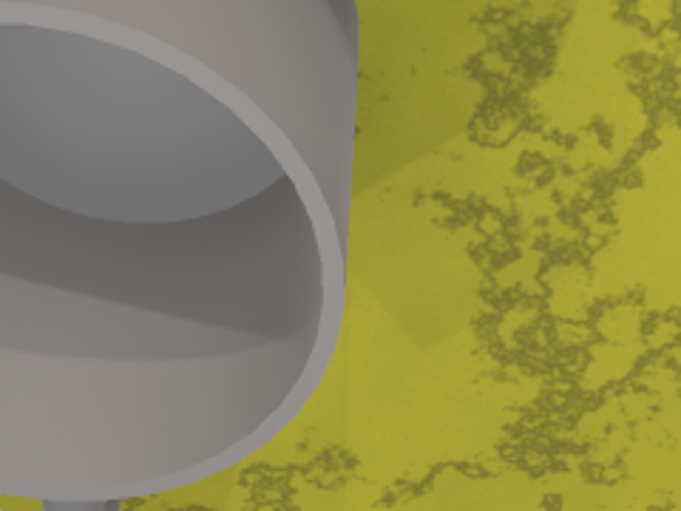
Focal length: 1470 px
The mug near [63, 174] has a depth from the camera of 0.29 metres.
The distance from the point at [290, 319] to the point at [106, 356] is 0.04 metres.
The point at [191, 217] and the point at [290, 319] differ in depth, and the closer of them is the point at [290, 319].
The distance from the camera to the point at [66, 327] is 0.26 metres.
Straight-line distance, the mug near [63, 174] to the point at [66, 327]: 0.04 metres.
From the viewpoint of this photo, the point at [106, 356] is 0.26 metres away.
